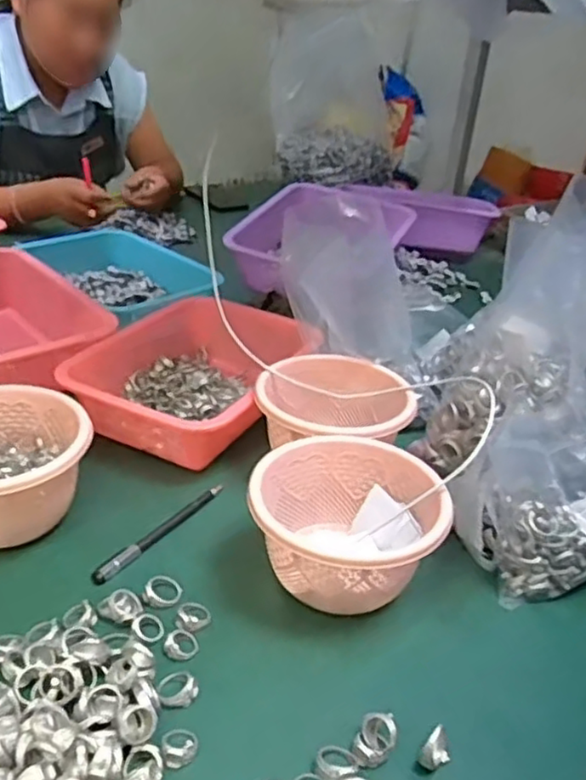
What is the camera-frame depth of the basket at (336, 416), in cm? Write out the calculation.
Edges: (256, 404), (417, 395)
True size across the view ≈ 15.8 cm
Size in the image = √((417 − 256)² + (404 − 395)²) = 161 px
Focal length ≈ 660 px
Distance = focal length × true size / size in the image = 660 × 15.8 / 161 = 64.8 cm
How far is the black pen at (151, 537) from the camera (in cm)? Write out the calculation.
Edges: (92, 582), (222, 488)
True size across the view ≈ 13.7 cm
Size in the image = √((222 − 92)² + (582 − 488)²) = 160 px
Distance = focal length × true size / size in the image = 660 × 13.7 / 160 = 56.5 cm
